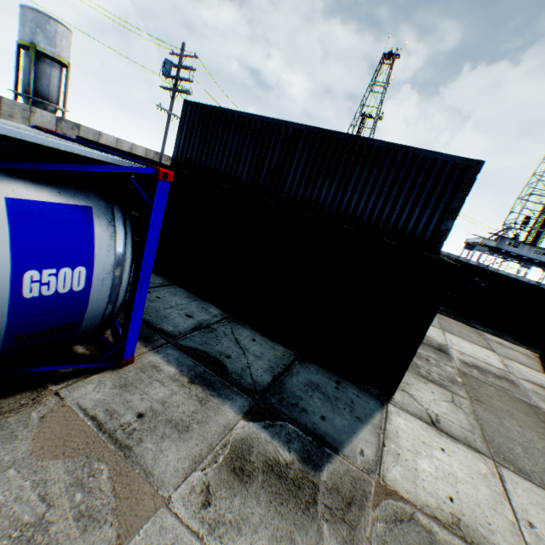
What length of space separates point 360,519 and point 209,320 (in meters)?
4.45

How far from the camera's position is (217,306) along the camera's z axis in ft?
23.7

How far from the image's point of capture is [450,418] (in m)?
5.70

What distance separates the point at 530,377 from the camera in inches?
382

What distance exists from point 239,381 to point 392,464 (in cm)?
264

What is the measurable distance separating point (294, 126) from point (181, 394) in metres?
10.1

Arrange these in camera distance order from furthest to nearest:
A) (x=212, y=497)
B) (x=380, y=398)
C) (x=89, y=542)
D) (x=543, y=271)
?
(x=543, y=271) → (x=380, y=398) → (x=212, y=497) → (x=89, y=542)

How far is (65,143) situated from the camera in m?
2.92

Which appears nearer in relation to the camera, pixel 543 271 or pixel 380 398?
pixel 380 398

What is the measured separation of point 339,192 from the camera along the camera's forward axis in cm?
1000

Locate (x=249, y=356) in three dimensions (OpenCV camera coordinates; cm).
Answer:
(-46, 171, 555)

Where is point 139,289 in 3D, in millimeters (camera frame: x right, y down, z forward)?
(-1902, 249, 3889)

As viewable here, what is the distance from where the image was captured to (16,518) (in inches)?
90.0

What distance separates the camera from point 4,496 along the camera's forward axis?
239cm

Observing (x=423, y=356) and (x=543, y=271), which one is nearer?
(x=423, y=356)

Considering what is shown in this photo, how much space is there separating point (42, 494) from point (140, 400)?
133cm

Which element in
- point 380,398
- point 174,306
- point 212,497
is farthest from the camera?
point 174,306

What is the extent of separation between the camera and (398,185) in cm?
914

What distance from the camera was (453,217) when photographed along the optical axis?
8516 millimetres

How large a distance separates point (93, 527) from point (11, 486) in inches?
33.5

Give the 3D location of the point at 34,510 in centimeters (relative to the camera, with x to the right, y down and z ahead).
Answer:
(-207, 207, 237)

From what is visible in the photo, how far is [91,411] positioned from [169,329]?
2234mm

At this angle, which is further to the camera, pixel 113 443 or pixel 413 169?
pixel 413 169
